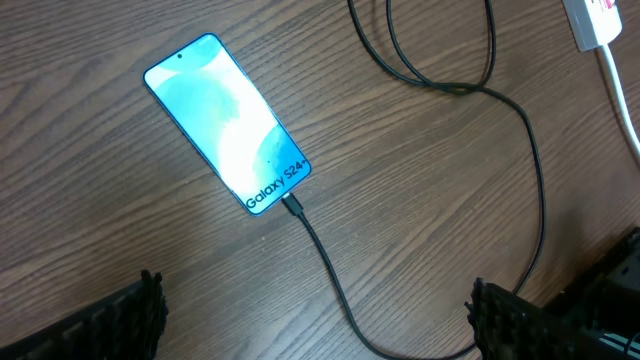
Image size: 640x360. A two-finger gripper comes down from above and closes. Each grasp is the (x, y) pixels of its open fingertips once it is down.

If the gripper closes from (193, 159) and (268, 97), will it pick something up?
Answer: Yes

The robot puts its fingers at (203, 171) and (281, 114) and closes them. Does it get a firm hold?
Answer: Yes

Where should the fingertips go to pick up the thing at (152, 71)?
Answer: [[202, 170], [280, 113]]

